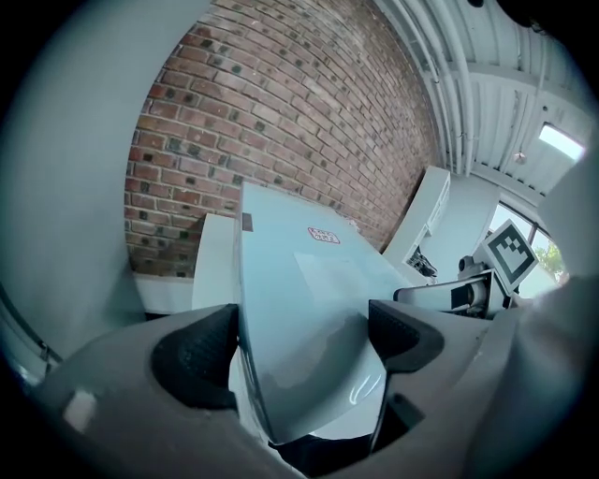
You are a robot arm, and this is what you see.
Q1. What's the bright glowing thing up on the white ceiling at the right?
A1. a ceiling light

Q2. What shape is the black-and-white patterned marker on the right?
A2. The marker is square.

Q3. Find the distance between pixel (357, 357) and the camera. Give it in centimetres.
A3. 6.4

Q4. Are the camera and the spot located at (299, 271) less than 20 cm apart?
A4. Yes.

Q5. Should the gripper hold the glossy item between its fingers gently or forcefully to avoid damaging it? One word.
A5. Gently

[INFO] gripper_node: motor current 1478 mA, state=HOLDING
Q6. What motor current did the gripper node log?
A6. The gripper node logged a motor current of 1478 mA.

